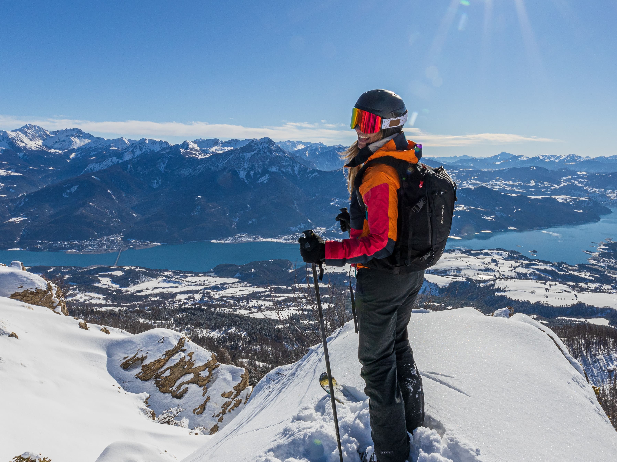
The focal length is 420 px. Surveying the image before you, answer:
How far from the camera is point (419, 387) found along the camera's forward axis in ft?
16.3

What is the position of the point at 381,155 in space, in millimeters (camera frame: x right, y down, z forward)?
(780, -742, 3989)

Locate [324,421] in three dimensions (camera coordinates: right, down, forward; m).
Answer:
(0.32, 2.29, 5.33)

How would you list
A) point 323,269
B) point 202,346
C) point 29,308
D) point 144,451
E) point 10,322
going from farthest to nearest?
point 202,346 > point 29,308 > point 10,322 > point 144,451 > point 323,269

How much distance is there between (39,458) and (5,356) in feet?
79.8

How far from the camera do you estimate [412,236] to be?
13.1 feet

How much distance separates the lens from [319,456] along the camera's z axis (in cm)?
480

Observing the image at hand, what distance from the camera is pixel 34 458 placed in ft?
35.3

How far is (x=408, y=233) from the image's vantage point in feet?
13.1

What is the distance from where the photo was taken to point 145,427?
82.9ft

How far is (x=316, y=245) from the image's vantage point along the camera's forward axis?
4282 millimetres

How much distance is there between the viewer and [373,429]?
14.6 ft

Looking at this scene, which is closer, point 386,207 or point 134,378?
point 386,207

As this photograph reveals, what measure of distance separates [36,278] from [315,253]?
2721 inches

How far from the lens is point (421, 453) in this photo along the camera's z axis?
168 inches

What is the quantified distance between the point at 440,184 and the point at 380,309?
142 centimetres

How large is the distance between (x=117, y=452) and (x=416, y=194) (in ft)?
44.9

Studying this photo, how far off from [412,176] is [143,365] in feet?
143

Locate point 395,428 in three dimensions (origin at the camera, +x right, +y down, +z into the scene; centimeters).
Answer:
(97, 200, 431)

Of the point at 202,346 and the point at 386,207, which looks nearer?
the point at 386,207

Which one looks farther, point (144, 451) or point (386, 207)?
point (144, 451)

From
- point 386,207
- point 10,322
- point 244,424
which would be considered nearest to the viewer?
point 386,207

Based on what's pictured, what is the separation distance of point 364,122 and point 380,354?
7.84 ft
